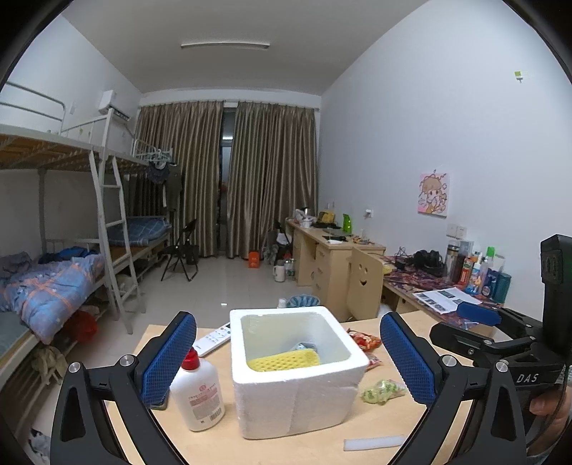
- How far is point (159, 250) from me, looking through this camera?
- 2.84 m.
- I need the depth offset of point (342, 194) relative to point (454, 128), please.
- 1.79 m.
- Which of point (209, 318) and point (343, 127) is at the greater distance from the camera?
- Point (343, 127).
- please estimate depth for point (151, 196)
- 3.12 m.
